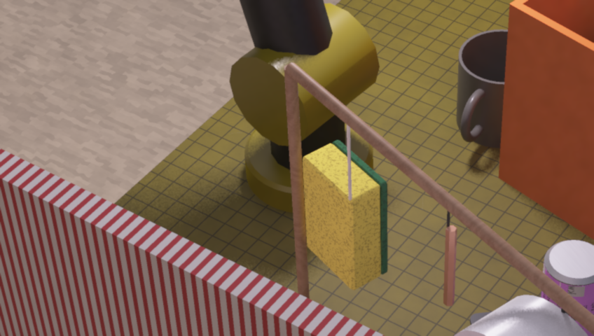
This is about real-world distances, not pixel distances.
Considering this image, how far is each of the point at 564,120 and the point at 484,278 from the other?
0.169 metres

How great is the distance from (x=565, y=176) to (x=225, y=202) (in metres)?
0.343

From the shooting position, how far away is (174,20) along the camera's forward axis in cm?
281.4

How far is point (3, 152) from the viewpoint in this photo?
36.14 inches

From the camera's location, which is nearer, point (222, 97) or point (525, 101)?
point (525, 101)

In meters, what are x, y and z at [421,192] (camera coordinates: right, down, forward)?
(0.127, 0.025, 1.532)

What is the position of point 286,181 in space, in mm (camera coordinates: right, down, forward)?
(-11, 14, 1501)

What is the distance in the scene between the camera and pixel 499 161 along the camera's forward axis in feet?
5.012

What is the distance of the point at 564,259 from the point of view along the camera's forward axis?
126.8cm

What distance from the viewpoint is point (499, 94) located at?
1.529 metres

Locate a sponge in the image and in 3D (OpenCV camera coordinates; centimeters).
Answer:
(344,220), at (3.6, 3.9, 111.9)

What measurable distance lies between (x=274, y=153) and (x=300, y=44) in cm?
15.0

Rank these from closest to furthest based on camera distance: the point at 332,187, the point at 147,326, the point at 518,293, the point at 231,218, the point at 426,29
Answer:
the point at 147,326 < the point at 332,187 < the point at 518,293 < the point at 231,218 < the point at 426,29

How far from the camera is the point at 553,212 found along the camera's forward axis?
4.923 feet

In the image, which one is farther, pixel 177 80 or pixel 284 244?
pixel 177 80

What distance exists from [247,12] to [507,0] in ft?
1.516

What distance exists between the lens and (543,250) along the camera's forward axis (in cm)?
146.4

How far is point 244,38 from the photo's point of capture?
2765mm
